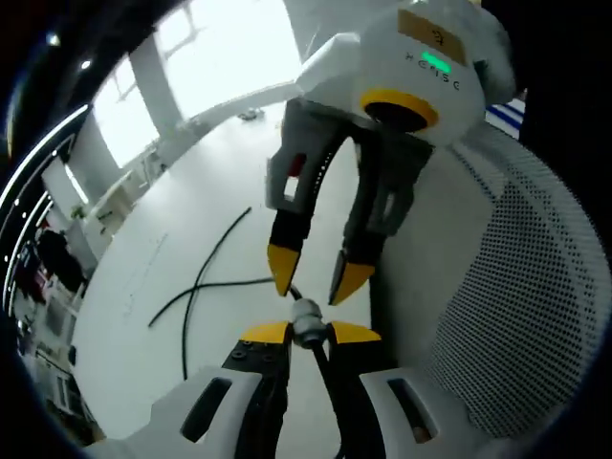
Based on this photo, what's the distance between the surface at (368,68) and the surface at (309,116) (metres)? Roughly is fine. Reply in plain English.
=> Straight-line distance, the surface at (368,68) to the surface at (309,116): 0.06m.
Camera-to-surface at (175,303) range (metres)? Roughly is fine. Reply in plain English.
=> The z-distance from the camera to the surface at (175,303) is 0.33m.
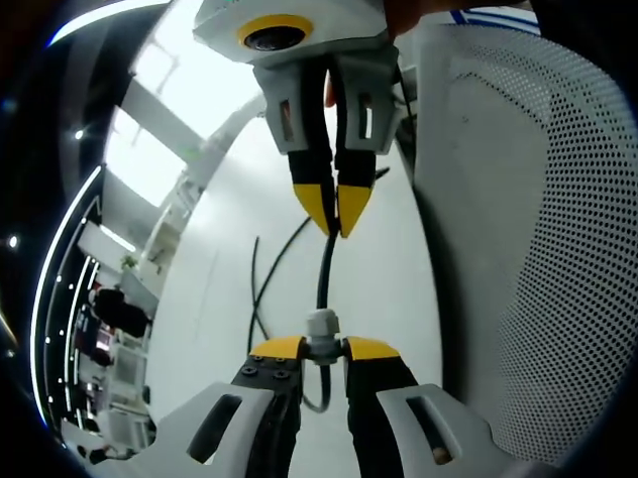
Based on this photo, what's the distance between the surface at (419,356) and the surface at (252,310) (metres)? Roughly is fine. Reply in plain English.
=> Straight-line distance, the surface at (419,356) to the surface at (252,310): 0.30m.
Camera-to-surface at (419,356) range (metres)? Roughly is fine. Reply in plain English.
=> The z-distance from the camera to the surface at (419,356) is 0.19m.
